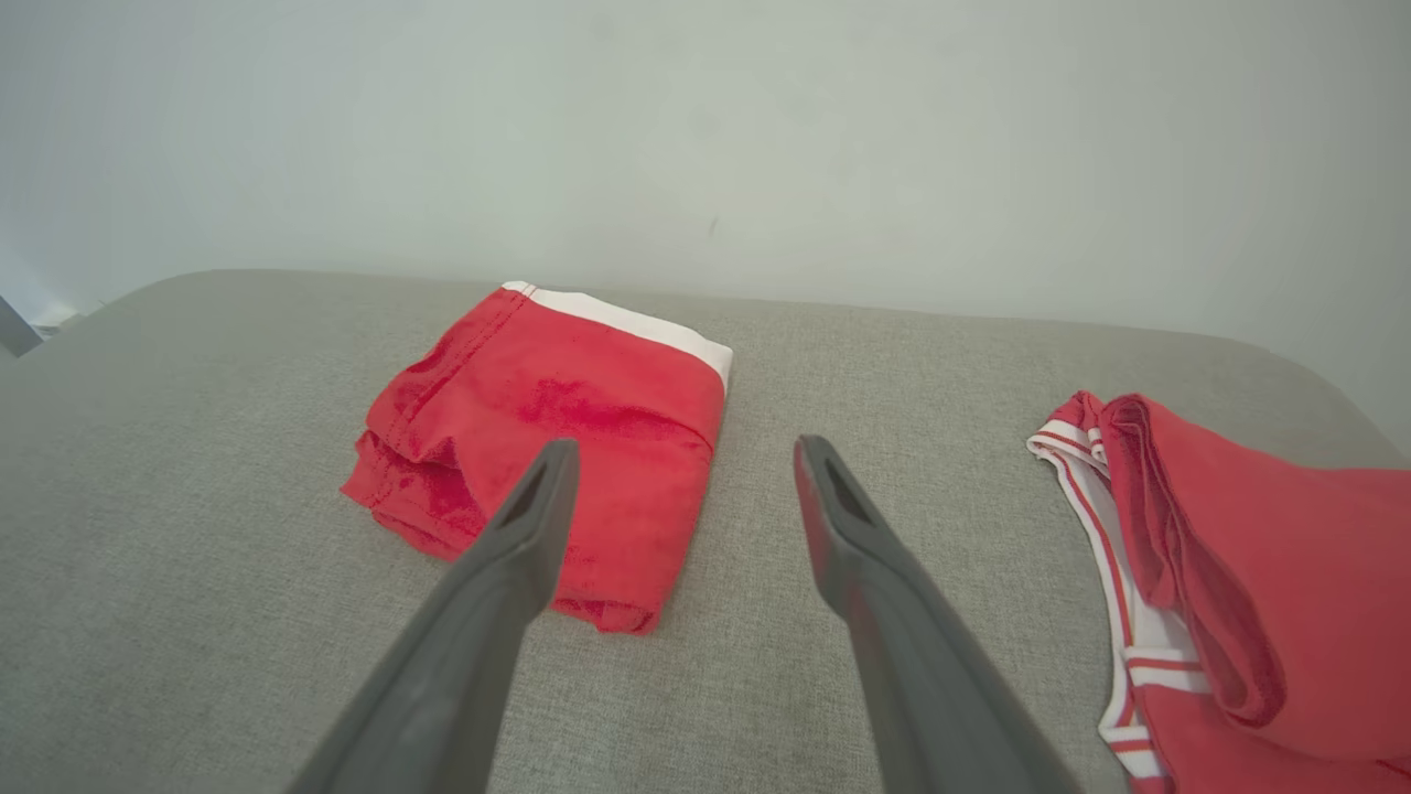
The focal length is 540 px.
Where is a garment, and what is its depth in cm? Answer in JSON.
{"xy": [551, 398], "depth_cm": 26.6}
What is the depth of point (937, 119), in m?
0.437
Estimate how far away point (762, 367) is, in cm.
34.7
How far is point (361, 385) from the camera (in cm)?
34.2
